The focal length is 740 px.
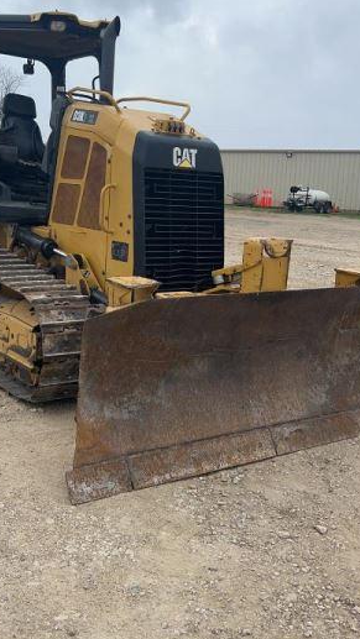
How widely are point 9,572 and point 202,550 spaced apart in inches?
37.0

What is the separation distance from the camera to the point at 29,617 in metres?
3.11

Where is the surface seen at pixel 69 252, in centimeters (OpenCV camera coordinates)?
(-93, -57, 622)

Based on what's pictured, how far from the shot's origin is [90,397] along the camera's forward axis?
438cm

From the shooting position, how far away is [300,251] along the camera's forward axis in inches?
663

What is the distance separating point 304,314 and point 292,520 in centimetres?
167

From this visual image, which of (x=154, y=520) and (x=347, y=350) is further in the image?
(x=347, y=350)

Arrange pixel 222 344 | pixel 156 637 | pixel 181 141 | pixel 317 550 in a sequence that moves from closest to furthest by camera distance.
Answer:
pixel 156 637 → pixel 317 550 → pixel 222 344 → pixel 181 141

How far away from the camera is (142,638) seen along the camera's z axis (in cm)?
304

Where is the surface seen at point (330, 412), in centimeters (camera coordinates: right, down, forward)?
(107, 65, 532)

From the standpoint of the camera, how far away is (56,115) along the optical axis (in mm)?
6209

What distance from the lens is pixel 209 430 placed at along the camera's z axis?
4717 mm

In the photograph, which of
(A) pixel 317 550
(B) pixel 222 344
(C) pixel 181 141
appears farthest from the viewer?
(C) pixel 181 141

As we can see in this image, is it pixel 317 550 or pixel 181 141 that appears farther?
pixel 181 141

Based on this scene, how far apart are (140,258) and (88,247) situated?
59 centimetres

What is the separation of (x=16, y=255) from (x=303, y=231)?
1628 centimetres

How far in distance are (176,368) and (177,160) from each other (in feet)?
6.17

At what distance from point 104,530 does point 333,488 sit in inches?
57.9

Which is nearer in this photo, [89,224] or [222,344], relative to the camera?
[222,344]

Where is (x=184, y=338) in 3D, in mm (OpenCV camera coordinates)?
(31, 117, 4751)

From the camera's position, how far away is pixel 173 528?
3887 millimetres

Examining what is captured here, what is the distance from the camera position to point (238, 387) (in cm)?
497

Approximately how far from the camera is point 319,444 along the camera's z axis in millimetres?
5078
